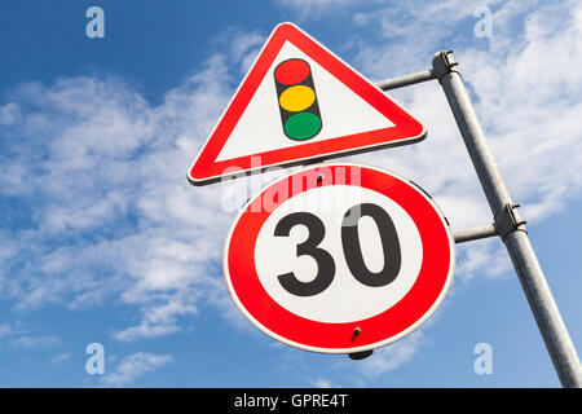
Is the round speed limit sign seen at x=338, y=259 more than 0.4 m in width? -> Yes
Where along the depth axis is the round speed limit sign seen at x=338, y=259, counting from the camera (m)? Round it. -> Somewhere near 1.8 m.
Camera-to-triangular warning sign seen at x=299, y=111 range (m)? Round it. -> 2.2 m or so.
